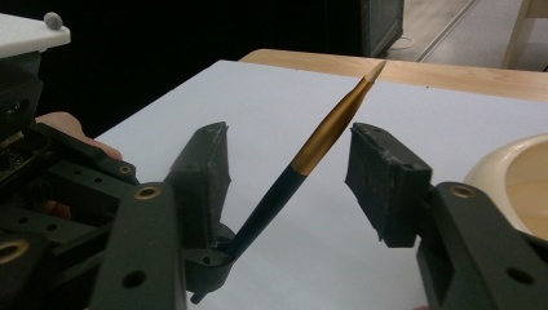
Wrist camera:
Estimate the camera's range to the surface at [321, 211]. Reply in plain English. -> The camera is 24.4 cm from the surface at [321, 211].
What distance is the surface at [473, 84] from the camera at? Reply in plain English. -> It's roughly 35.5 cm from the lens.
How far is the surface at [265, 297] away from the surface at [433, 29]? Reply in plain English. -> My estimate is 233.3 cm.
Let me check the distance from the surface at [14, 35] to the surface at [321, 211]. Reply in plain English. -> They're about 21.7 cm apart.
From the camera, how far is the surface at [14, 35]? Reply in plain English. -> Its depth is about 10.2 cm.
From this vantage point, how far off is the surface at [265, 297]? Reply in plain English. -> The surface at [265, 297] sits about 20.0 cm away.
How far away from the viewer does the surface at [319, 107] sit? Reply in plain English. -> The camera is 36.2 cm from the surface at [319, 107].
What's the camera depth reading for the surface at [496, 85]? Reply in plain English. -> It's 34.2 cm away.
